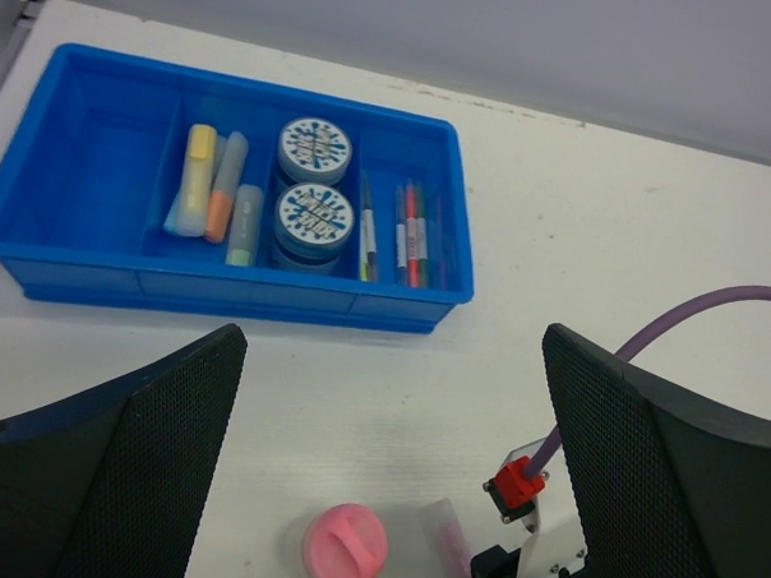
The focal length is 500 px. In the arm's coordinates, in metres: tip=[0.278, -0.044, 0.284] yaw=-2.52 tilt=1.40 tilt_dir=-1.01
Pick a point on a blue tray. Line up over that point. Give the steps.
Blue tray: pixel (91, 170)
Going straight down, the gripper lands at: (294, 491)
Offset right in the image ≈ -0.210 m
Offset up in the image ≈ 0.253 m
Image right, in the arm's axes = (cos(yaw), sin(yaw)) = (cos(-2.52), sin(-2.52)) = (-0.813, -0.582)
Image up, in the arm's axes = (-sin(yaw), cos(yaw)) = (0.582, -0.813)
Move = offset right · image right + offset up · image up = -0.210 · (-0.813, -0.582) + 0.253 · (0.582, -0.813) = (0.318, -0.083) m
New position = tip + move = (0.278, -0.044) + (0.318, -0.083) = (0.596, -0.127) m
Distance to move = √(0.318² + (-0.083)²) = 0.329 m
Lined up before the move (within 0.02 m)? 0.329 ≥ 0.02, so no
